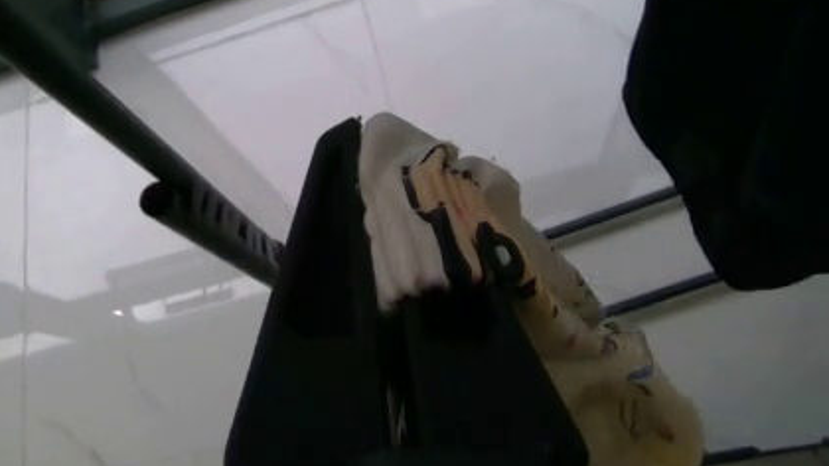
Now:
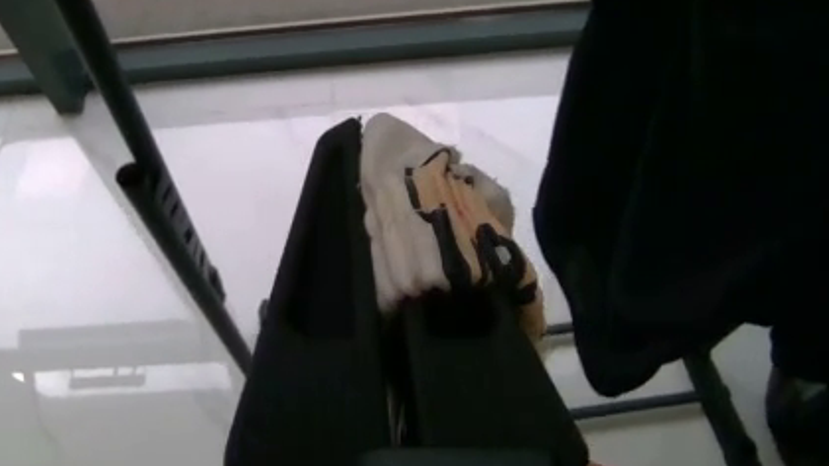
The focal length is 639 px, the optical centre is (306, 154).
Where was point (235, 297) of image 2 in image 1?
hidden
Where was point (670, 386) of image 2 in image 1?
hidden
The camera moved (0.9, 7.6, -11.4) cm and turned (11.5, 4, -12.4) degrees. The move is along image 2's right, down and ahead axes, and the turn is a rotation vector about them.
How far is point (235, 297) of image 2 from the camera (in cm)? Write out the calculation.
Match in image 1: hidden, so can't triangulate
Estimated depth ≈ 96.4 cm
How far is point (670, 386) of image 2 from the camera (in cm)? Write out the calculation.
Match in image 1: hidden, so can't triangulate
Estimated depth ≈ 100.9 cm
